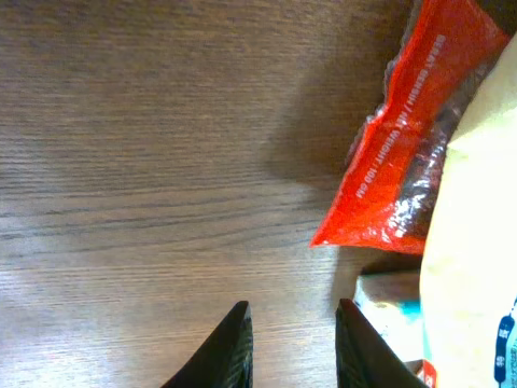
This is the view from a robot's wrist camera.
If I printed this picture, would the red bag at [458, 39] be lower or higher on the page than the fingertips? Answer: The red bag at [458, 39] is higher in the picture.
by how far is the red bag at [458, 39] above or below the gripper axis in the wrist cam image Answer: A correction of 0.068 m up.
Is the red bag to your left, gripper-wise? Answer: No.
